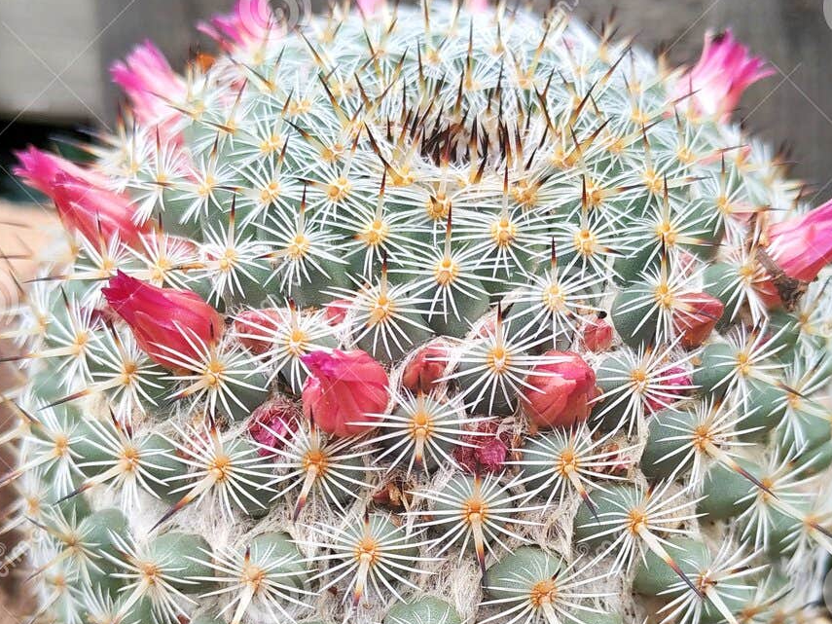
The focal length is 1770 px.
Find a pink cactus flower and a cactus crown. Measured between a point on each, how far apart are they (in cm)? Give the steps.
Pink cactus flower: at (81, 198), depth ≈ 21.1 cm
Cactus crown: at (433, 437), depth ≈ 19.5 cm
Difference in the image plane ≈ 5.1 cm
Depth difference = 21.1 − 19.5 = 1.6 cm
Total distance = √(difference in the image plane² + depth difference²) = √(5.1² + 1.6²) = 5.3 cm
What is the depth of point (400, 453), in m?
0.20
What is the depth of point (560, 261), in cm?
20.0
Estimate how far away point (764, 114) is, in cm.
33.0
